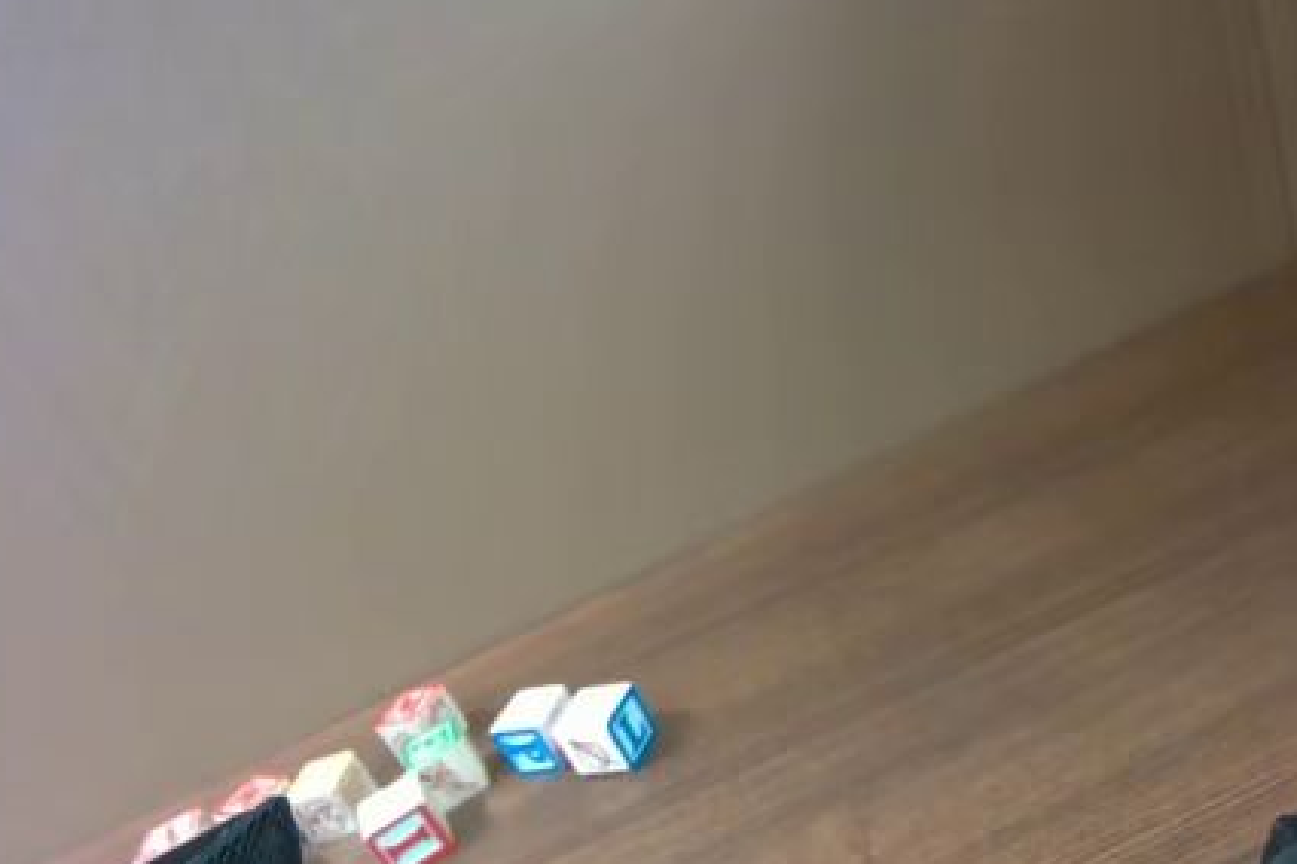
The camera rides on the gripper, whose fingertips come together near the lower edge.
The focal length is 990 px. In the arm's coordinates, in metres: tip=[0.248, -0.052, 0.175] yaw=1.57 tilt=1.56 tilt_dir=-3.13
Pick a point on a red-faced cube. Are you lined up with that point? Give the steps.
Red-faced cube: at (404, 825)
Spot straight below the gripper: below the picture
Gap right in the picture ~ -0.250 m
Gap up in the picture ~ 0.266 m
Picture right, in the arm's axes = (cos(yaw), sin(yaw)) = (cos(1.57), sin(1.57)) = (0.001, 1.000)
Picture up, in the arm's axes = (-sin(yaw), cos(yaw)) = (-1.000, 0.001)
Move = gap right * picture right + gap up * picture up = -0.250 * (0.001, 1.000) + 0.266 * (-1.000, 0.001) = (-0.266, -0.250) m
Goal = tip + move = (0.248, -0.052) + (-0.266, -0.250) = (-0.018, -0.302) m
Length of the move = sqrt((-0.266)**2 + (-0.250)**2) = 0.365 m
Lined up (within 0.02 m)? 0.365 >= 0.02, so no
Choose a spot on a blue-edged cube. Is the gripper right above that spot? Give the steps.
Blue-edged cube: at (608, 731)
Spot straight below the gripper: below the picture
Gap right in the picture ~ -0.151 m
Gap up in the picture ~ 0.287 m
Picture right, in the arm's axes = (cos(yaw), sin(yaw)) = (cos(1.57), sin(1.57)) = (0.001, 1.000)
Picture up, in the arm's axes = (-sin(yaw), cos(yaw)) = (-1.000, 0.001)
Move = gap right * picture right + gap up * picture up = -0.151 * (0.001, 1.000) + 0.287 * (-1.000, 0.001) = (-0.287, -0.151) m
Goal = tip + move = (0.248, -0.052) + (-0.287, -0.151) = (-0.039, -0.203) m
Length of the move = sqrt((-0.287)**2 + (-0.151)**2) = 0.324 m
Lined up (within 0.02 m)? 0.324 >= 0.02, so no
